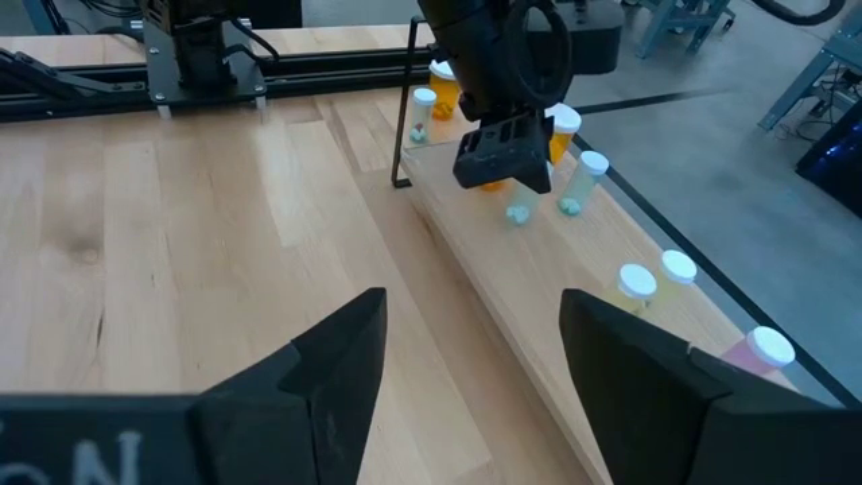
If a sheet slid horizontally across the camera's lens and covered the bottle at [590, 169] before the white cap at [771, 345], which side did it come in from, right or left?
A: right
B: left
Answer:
B
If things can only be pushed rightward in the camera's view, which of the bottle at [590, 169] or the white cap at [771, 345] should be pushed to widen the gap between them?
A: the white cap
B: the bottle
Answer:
A
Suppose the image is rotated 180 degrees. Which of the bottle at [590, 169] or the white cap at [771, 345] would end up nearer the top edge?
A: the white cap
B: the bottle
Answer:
A
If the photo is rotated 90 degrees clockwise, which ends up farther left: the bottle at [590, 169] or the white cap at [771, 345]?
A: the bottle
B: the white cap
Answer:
B
